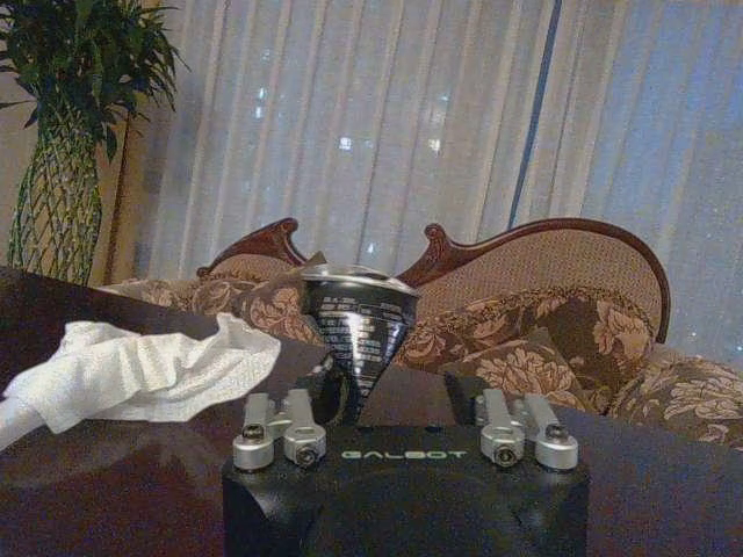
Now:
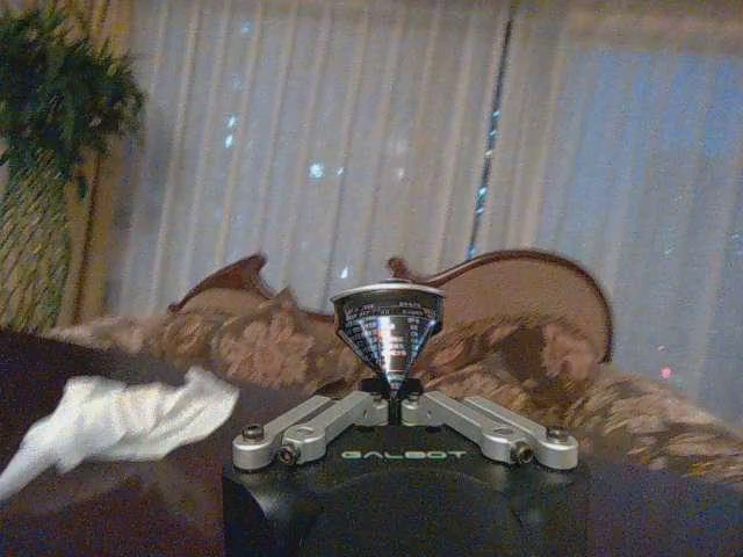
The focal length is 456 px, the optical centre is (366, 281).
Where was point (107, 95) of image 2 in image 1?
[136, 48]
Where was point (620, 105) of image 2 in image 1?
[685, 64]
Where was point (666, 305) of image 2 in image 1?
[724, 286]
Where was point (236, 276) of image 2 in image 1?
[266, 241]
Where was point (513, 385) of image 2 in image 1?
[559, 363]
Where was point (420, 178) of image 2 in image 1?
[460, 143]
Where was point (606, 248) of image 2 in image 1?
[659, 223]
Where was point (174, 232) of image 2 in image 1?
[204, 197]
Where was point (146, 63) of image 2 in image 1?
[177, 17]
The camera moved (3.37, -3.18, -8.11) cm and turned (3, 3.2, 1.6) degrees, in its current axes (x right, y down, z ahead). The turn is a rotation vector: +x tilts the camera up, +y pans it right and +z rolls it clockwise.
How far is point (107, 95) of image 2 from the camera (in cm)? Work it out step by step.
Same point in image 1: (136, 48)
Lens distortion: small
Without the rotation = (136, 48) rotated by (-3, -3.2, -1.6) degrees = (103, 78)
Disparity in y = 78 - 95 = -17 px
Pixels from centre = 78 - 281 = -203 px
Depth = (focal length * move down - pixels from centre * move ahead) / disparity = (456 * (-3.18) - (-203) * (-8.11)) / (-17) = (-1450.08 - 1646.33) / (-17) = -3096.41 / (-17) = 182.1 cm
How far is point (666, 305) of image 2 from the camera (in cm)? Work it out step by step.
Same point in image 1: (724, 286)
Lens distortion: small
Without the rotation = (724, 286) rotated by (-3, -3.2, -1.6) degrees = (685, 300)
Disparity in x = 685 - 666 = 19 px
Pixels from centre = 685 - 366 = 319 px
Depth = (focal length * move right - pixels from centre * move ahead) / disparity = (456 * 3.37 - 319 * (-8.11)) / 19 = (1536.72 - (-2587.09)) / 19 = 4123.81 / 19 = 217.0 cm
